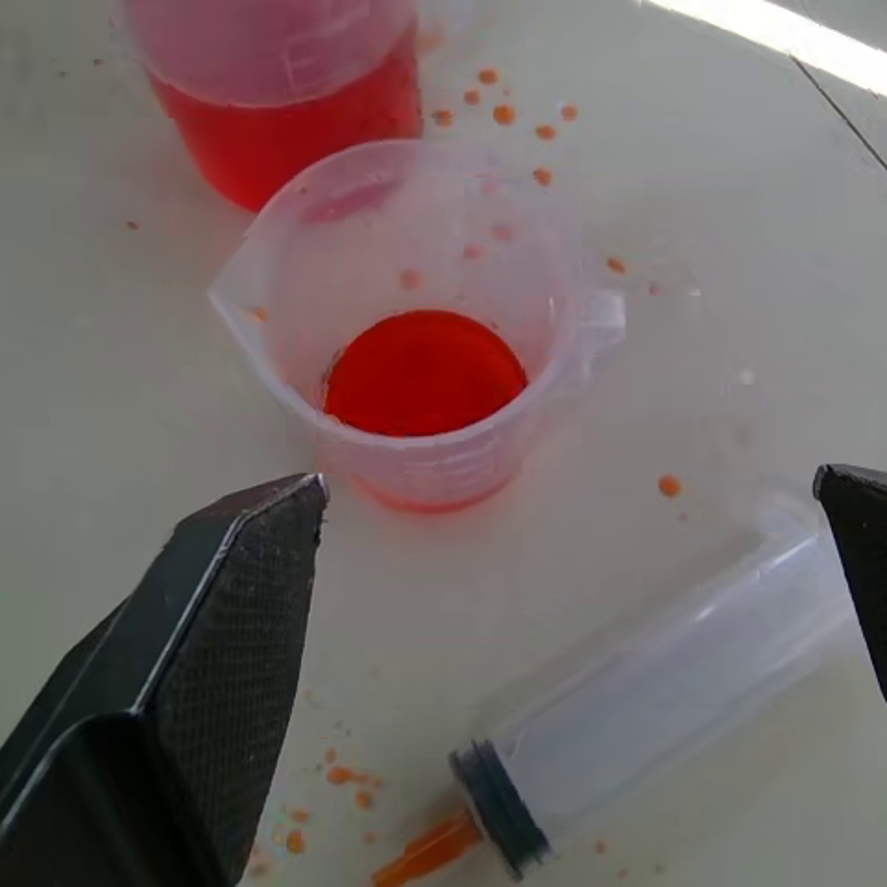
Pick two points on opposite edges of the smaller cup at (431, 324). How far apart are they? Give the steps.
True size: about 10.2 cm
Opposite edges: (322, 161), (522, 460)
Apparent size = sqrt((522 - 322)^2 + (460 - 161)^2) = 360 px
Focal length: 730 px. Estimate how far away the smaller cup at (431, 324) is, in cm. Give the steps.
Distance = focal length * true size / apparent size = 730 * 10.2 / 360 = 20.7 cm
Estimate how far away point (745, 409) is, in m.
0.25
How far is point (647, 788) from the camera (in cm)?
19.7
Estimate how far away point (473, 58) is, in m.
0.29
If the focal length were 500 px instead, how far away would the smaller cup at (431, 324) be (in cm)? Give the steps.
Distance = focal length * true size / apparent size = 500 * 10.2 / 360 = 14.2 cm
